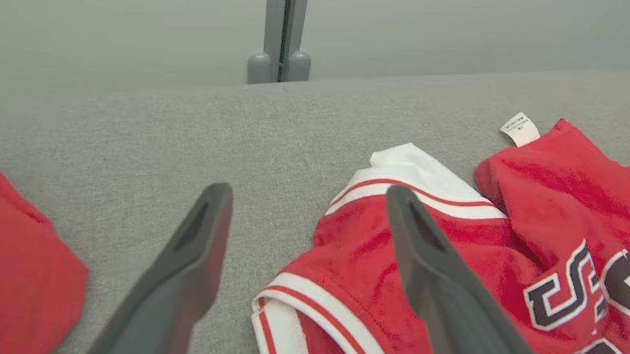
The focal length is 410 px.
1. Need depth of pixel x=328, y=97 from the camera. (in centimetres) Leave out the unit.
40.6
2. I'd like the distance from the camera to pixel x=307, y=11. (in centimetres) Leave out the unit.
63.9
3. Which one is less deep in the scene, pixel x=340, y=208 or pixel x=381, y=267?
pixel x=381, y=267
4. For this photo, is pixel x=477, y=342 or pixel x=477, y=118 closer to the camera?
pixel x=477, y=342
5. Calculate the distance from pixel x=381, y=267 to pixel x=328, y=97. (in centimetres) Leave out the unit.
23.7
6. In this picture, how far from the camera is pixel x=122, y=66? (in centimetres) Leave out the unit.
61.4
7. distance from pixel x=122, y=66 to pixel x=477, y=342? (in centimetres) Leave out the unit.
66.6
